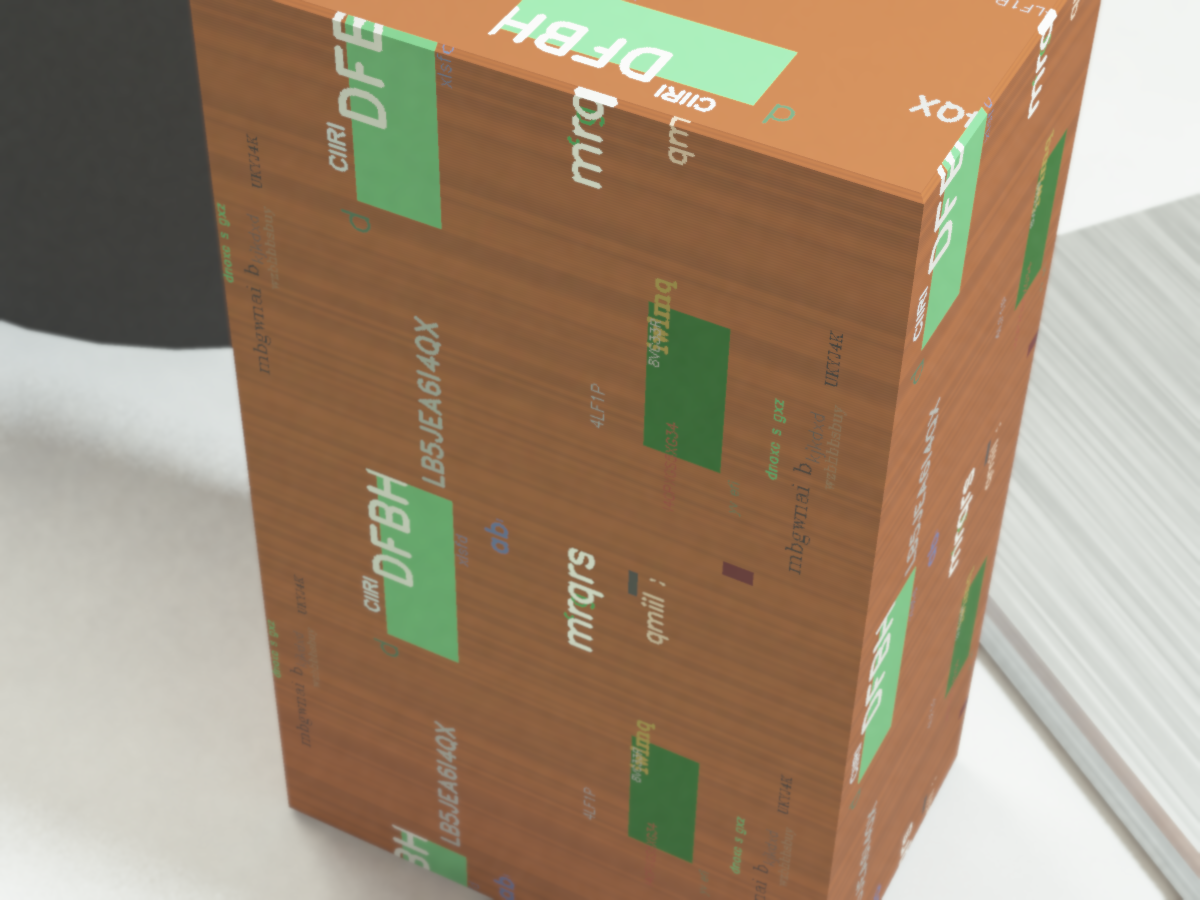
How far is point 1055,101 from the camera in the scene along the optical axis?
0.302 metres

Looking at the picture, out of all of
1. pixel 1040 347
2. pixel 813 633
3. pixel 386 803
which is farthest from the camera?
pixel 1040 347

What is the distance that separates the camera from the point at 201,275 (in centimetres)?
48.0

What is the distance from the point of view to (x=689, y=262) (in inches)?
10.97

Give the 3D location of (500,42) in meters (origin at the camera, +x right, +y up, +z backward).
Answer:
(-0.012, 0.049, -0.277)

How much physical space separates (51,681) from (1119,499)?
20.7 centimetres

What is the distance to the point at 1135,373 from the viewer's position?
47.6 cm

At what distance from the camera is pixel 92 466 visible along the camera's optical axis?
0.468m

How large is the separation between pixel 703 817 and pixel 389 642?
0.183 feet

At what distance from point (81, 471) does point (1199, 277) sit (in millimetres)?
242

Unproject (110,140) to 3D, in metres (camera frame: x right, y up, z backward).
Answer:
(-0.097, 0.061, -0.456)

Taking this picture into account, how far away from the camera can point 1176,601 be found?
0.428 metres

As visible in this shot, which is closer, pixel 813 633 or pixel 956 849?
pixel 813 633

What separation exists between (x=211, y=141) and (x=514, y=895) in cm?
14.6

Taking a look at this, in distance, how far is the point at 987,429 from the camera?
0.335 meters

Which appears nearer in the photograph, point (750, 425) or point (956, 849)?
point (750, 425)

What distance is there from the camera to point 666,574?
316 millimetres

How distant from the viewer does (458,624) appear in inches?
13.64

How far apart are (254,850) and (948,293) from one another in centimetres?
17.8

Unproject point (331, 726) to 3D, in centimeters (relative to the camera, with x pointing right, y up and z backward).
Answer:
(-4.5, -4.6, -38.1)

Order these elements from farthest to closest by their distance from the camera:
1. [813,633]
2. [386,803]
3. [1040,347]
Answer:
[1040,347] → [386,803] → [813,633]

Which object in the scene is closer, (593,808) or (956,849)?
(593,808)
